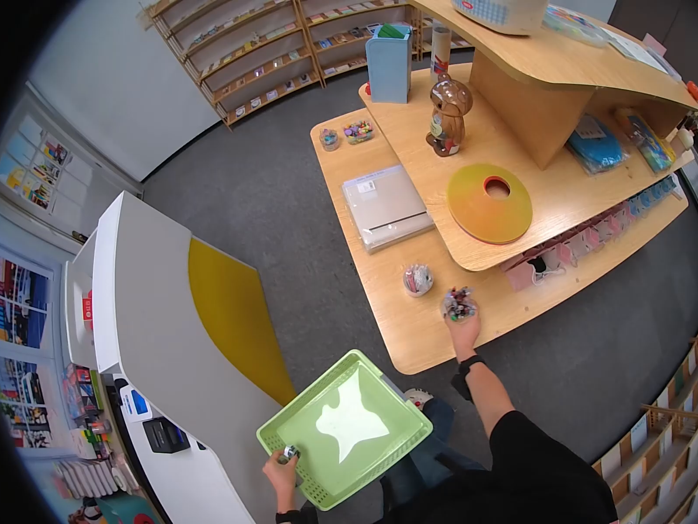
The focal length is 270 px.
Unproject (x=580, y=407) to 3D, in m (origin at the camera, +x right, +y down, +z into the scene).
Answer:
(1.292, 0.837, 0.924)

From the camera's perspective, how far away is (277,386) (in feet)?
4.702

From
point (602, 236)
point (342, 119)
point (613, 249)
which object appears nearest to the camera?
point (602, 236)

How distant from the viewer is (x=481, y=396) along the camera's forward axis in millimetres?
393

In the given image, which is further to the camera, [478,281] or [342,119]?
[342,119]

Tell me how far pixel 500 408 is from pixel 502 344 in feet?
3.341

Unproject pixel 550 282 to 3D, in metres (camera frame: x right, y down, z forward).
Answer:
(0.637, 0.058, 0.676)

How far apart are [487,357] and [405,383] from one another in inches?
17.46

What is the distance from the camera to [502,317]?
0.670m

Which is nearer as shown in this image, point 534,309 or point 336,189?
point 534,309

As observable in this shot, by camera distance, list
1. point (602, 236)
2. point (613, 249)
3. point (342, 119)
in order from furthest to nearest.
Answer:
1. point (342, 119)
2. point (613, 249)
3. point (602, 236)

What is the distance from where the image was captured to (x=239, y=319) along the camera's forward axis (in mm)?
1093

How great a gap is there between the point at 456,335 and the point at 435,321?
0.477 feet

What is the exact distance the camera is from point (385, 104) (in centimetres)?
59.8

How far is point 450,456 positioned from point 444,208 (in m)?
0.611

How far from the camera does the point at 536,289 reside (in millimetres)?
678

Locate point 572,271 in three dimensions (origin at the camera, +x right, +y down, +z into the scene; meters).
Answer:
(0.744, 0.025, 0.670)

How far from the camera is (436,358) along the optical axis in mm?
685

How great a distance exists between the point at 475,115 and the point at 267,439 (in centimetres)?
94.6

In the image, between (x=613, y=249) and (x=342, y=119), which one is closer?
(x=613, y=249)

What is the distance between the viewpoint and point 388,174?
0.802 m

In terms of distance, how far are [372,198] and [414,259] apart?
22.3cm

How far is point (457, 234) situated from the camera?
0.468m
